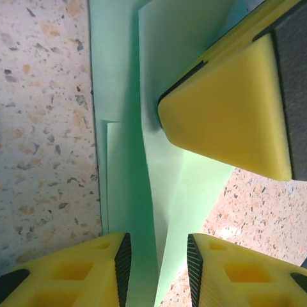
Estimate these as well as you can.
How far left or right of the fingertips is the sheet seen at (119, 64)?
left by 15 mm

How far forward until the jaws are level with the sheet seen at (119, 64)?
about 29 mm

Which way, up or down in its own camera frame, should the end effector shift to point directly at the sheet seen at (119, 64)?
up

